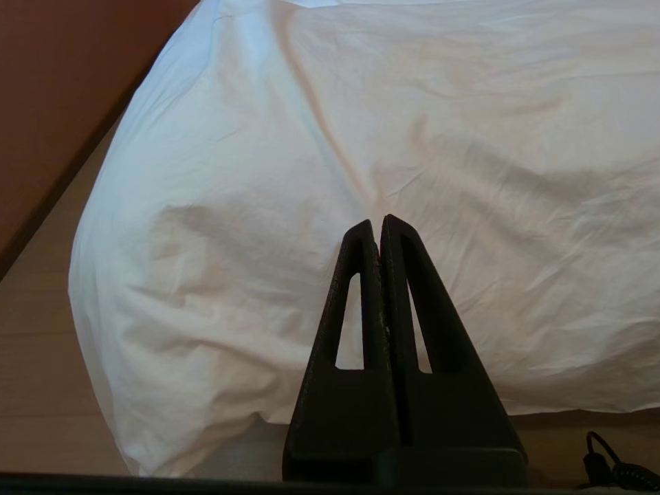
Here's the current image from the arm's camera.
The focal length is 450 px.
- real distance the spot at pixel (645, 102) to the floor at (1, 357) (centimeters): 119.8
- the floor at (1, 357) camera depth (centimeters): 97.2
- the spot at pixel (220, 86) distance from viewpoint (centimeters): 42.4
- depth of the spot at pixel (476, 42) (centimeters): 47.1
